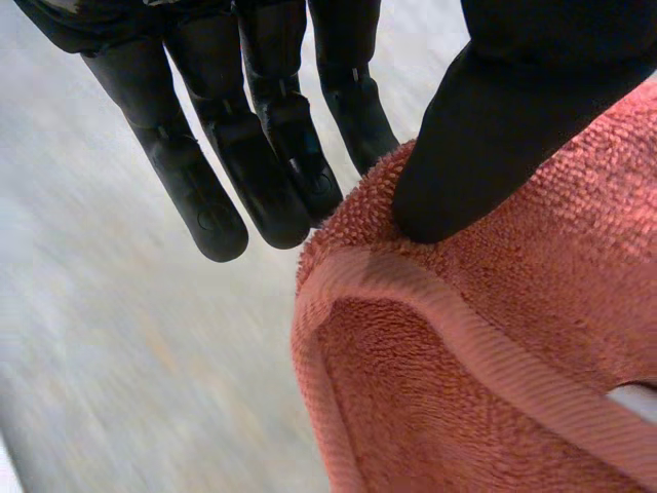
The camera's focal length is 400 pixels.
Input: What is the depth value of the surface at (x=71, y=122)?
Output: 68.0 cm
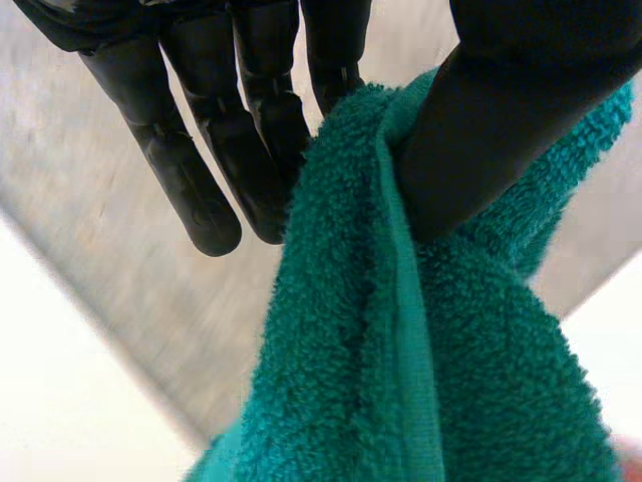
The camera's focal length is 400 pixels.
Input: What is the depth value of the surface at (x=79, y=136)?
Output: 56.4 cm
